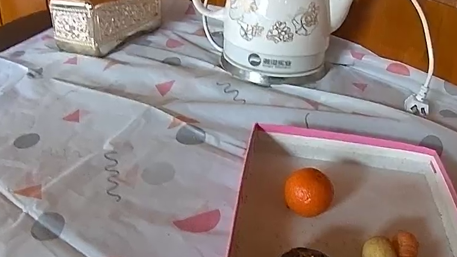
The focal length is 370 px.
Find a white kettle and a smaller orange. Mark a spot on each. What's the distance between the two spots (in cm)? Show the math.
White kettle: at (281, 14), depth ≈ 42.4 cm
Smaller orange: at (307, 191), depth ≈ 27.7 cm
Offset across the image ≈ 20.9 cm
Depth offset = 42.4 - 27.7 = 14.7 cm
Straight-line distance = √(offset across the image² + depth offset²) = √(20.9² + 14.7²) = 25.6 cm
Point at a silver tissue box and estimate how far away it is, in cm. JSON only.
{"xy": [100, 14], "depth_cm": 48.9}
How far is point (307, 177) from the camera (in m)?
0.28
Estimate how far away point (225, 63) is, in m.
0.51
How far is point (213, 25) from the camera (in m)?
0.57
